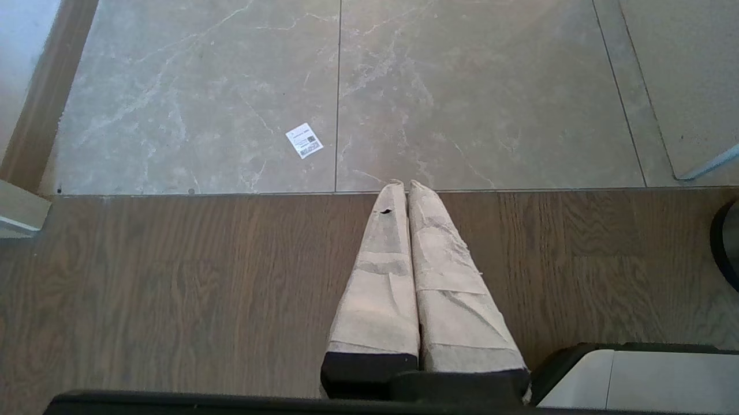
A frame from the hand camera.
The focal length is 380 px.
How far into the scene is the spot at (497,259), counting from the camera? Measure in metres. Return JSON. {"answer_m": 0.697}
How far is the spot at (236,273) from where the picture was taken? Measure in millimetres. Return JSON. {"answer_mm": 692}
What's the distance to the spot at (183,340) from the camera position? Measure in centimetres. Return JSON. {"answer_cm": 65.5}
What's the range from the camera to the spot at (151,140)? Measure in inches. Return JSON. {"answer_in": 31.2}
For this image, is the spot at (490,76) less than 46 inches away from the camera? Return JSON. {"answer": true}
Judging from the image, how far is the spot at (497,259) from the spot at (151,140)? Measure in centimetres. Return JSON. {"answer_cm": 74.6}
